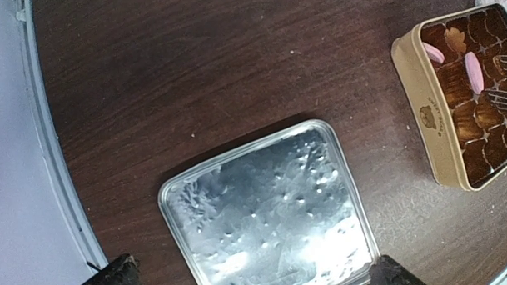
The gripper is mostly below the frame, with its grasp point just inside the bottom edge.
Input: From this vantage point, how far off is the foil tray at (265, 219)?
Output: It's roughly 10.5 inches from the lens.
Input: For alignment with the foil tray, would you move the gripper left or right?
Output: right
